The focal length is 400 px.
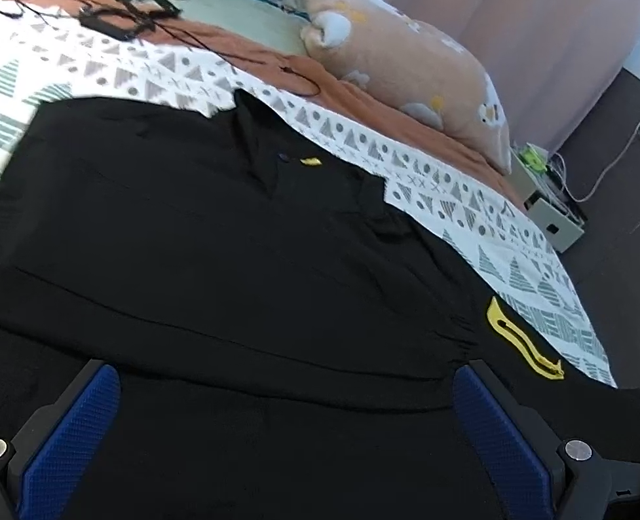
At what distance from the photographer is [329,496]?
0.223 meters

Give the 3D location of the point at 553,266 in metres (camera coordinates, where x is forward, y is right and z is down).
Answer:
(0.760, 0.505, 0.019)

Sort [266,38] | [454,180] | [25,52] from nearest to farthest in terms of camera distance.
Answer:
1. [25,52]
2. [454,180]
3. [266,38]

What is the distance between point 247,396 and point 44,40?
527mm

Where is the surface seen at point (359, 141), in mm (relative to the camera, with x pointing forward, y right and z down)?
(632, 67, -192)

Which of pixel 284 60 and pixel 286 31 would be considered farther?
pixel 286 31

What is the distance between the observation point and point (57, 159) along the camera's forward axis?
279 mm

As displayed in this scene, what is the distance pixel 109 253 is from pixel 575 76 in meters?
1.902

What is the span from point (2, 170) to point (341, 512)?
359 mm

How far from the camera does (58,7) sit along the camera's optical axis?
469 mm

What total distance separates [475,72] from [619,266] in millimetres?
1048

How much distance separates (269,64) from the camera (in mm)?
687

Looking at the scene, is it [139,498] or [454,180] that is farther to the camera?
[454,180]

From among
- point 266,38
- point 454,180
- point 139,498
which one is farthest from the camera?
point 266,38

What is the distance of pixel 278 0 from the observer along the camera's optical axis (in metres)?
1.156

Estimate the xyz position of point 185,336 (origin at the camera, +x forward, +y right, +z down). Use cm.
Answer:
(24.9, -8.7, 5.1)

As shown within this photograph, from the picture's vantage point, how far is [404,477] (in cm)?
26.1

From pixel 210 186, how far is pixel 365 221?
0.182m

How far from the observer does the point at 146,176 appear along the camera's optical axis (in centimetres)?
32.5

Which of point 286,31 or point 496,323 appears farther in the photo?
point 286,31

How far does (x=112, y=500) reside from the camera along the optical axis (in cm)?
15.7

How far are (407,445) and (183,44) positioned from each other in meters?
0.660

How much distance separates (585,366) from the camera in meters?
0.573
